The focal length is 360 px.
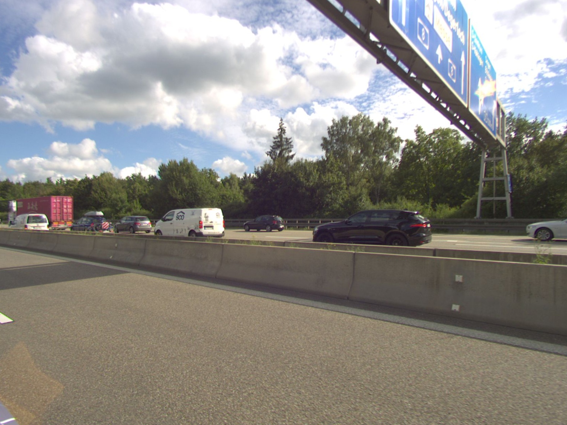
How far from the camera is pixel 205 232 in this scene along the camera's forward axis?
60.5ft

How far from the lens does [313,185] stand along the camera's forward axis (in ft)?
128

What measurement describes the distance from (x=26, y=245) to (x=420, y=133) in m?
48.5

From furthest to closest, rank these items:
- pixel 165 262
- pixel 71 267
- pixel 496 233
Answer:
pixel 496 233
pixel 71 267
pixel 165 262

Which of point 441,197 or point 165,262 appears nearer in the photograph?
point 165,262

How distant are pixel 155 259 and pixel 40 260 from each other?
5365 millimetres

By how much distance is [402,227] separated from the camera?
13318 mm

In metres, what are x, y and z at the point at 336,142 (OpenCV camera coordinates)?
(8.04, -10.47, 55.50)

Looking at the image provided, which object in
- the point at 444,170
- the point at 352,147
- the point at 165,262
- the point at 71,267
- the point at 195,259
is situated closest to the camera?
the point at 195,259

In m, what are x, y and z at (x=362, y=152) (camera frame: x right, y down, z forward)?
(12.09, -9.10, 56.29)

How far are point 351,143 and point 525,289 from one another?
52.1m

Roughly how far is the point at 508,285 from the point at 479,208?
83.4 ft

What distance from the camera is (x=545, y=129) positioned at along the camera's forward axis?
44558mm

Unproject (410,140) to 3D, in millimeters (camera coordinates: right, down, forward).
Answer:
(18248, -10089, 52840)

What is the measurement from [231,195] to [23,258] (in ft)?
194

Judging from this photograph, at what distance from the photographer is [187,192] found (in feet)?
189

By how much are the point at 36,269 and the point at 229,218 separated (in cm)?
1028

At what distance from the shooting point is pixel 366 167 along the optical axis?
53.9m

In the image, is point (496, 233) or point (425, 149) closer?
point (496, 233)

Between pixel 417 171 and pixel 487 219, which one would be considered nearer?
pixel 487 219

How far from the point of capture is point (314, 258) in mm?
6974

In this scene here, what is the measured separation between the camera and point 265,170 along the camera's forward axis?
43.0 metres

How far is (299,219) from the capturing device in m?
41.3
